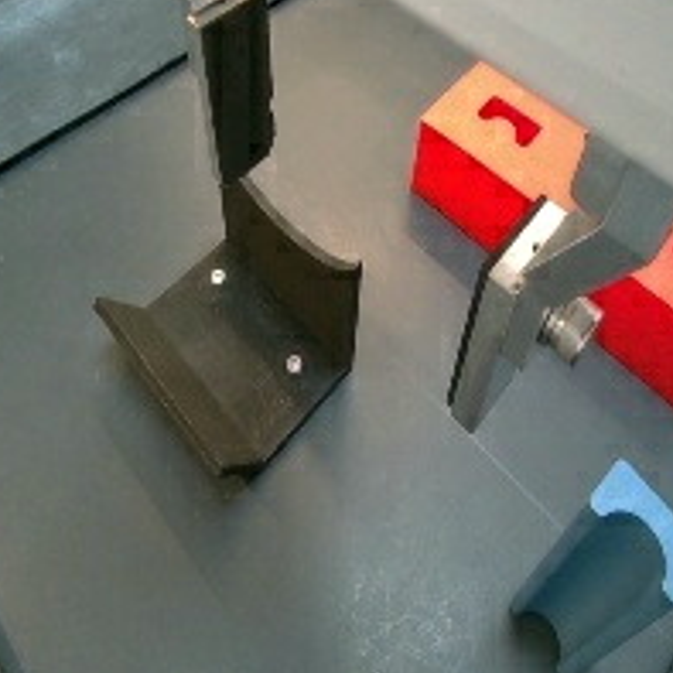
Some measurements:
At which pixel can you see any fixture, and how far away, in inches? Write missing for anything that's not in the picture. x=237, y=336, 13.6in
